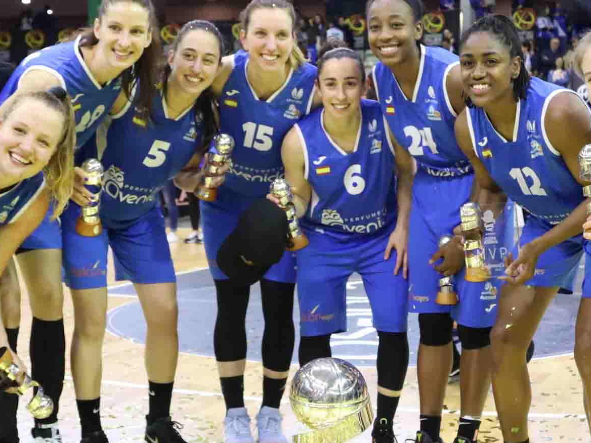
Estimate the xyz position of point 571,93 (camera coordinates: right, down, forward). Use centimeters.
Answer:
(95, -44, 363)

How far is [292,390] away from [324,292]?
1.27m

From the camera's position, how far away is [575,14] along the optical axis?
68.1ft

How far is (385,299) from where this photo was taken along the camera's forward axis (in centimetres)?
432

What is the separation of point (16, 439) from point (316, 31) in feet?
62.8

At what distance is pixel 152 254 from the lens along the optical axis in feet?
14.7

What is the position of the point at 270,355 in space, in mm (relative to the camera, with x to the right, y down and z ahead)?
(-106, 579, 4563)

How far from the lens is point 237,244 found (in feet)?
14.2

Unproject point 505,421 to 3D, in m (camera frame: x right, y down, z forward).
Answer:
(0.76, 0.73, 3.79)

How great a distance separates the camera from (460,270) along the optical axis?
4089 millimetres

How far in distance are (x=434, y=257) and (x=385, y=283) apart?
0.35m

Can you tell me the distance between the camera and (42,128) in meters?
3.50

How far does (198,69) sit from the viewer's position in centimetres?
420

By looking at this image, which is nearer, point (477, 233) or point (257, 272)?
point (477, 233)

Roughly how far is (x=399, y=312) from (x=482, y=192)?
64 cm

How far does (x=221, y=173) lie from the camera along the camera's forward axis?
4240 millimetres

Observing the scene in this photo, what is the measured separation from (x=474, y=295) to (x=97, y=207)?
150 centimetres

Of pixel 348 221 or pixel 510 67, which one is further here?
pixel 348 221

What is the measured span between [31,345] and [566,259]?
2.16 metres

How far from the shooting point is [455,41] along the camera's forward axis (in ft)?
67.8
